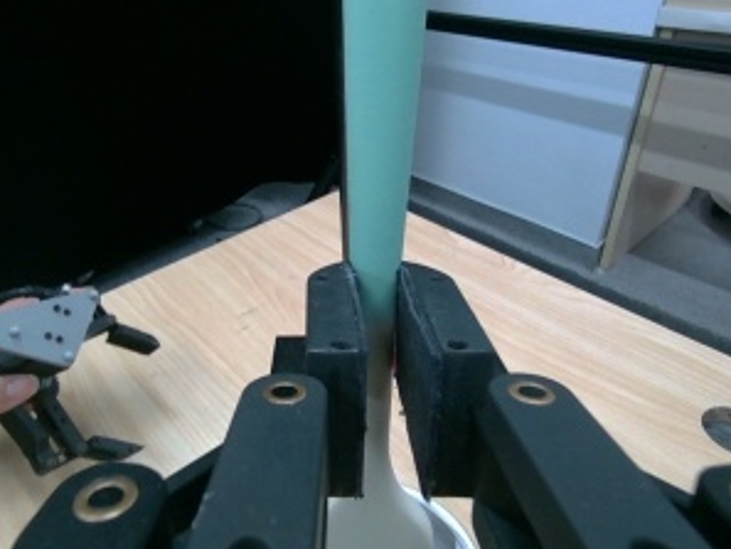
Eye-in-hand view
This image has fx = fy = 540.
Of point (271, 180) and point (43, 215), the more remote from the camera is point (271, 180).
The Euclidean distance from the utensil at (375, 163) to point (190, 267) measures 59.1 cm.
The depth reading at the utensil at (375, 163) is 8.4 cm.
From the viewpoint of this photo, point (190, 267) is 63.5 cm away.
